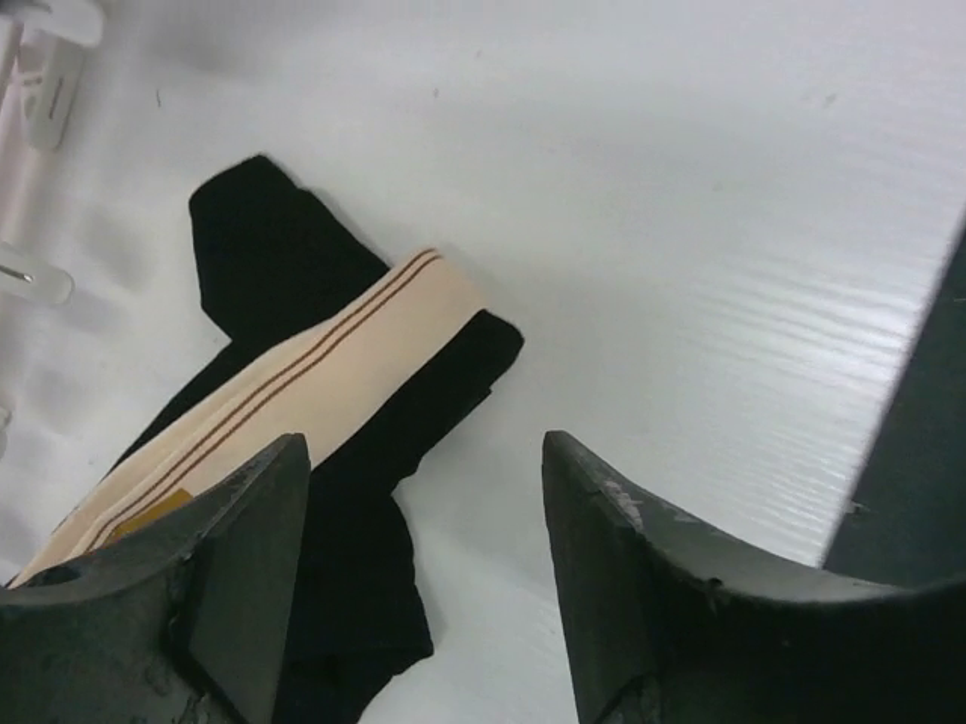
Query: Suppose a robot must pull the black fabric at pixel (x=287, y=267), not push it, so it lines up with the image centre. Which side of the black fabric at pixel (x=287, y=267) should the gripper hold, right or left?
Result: right
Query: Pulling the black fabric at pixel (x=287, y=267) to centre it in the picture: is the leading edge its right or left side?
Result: right
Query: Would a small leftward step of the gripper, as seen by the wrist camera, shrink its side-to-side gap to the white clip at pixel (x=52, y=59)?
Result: yes
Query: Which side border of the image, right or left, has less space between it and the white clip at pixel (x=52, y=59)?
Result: left
